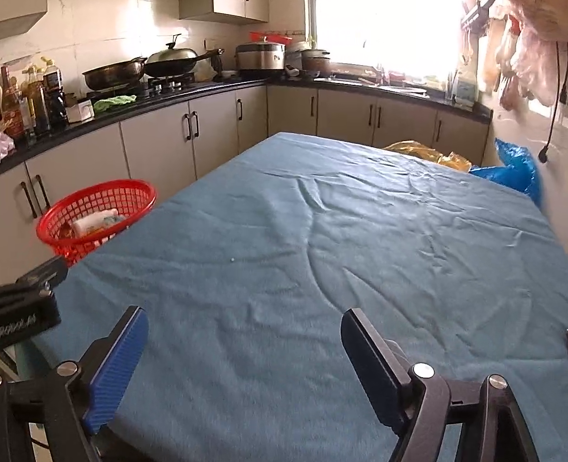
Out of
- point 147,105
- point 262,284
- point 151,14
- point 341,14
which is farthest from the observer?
point 341,14

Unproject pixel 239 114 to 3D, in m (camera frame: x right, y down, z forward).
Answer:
(-0.247, -0.685, 1.565)

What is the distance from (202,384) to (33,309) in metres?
0.128

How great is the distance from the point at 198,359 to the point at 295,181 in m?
0.342

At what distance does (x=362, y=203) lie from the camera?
0.425 meters

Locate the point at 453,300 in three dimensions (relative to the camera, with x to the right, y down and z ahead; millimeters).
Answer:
(185, 72, 263)

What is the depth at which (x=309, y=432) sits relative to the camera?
154 mm

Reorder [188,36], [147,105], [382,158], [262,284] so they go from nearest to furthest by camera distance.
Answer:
1. [262,284]
2. [382,158]
3. [147,105]
4. [188,36]

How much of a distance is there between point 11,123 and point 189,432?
1046mm

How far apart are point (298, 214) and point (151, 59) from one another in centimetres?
143.3

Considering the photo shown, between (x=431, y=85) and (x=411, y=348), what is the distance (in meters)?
2.181

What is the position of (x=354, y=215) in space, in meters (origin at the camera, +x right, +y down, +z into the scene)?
(0.100, -0.021, 0.393)

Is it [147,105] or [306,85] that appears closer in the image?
[147,105]

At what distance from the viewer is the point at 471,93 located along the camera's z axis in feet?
4.949

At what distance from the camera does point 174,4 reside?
137.5 centimetres

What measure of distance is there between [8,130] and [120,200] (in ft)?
2.141

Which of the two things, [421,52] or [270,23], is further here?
[270,23]

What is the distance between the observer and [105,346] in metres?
0.075

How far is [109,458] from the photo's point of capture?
118 millimetres

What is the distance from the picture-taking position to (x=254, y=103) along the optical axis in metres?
1.676

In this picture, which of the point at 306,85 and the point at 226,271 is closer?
the point at 226,271

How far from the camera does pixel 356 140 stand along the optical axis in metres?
1.687

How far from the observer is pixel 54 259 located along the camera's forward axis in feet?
0.487
